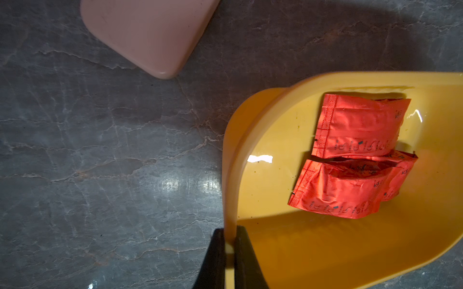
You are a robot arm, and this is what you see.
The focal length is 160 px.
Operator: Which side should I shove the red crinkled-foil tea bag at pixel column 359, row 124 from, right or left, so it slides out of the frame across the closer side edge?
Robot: left
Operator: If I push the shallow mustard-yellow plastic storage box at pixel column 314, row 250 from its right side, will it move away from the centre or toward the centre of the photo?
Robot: toward the centre
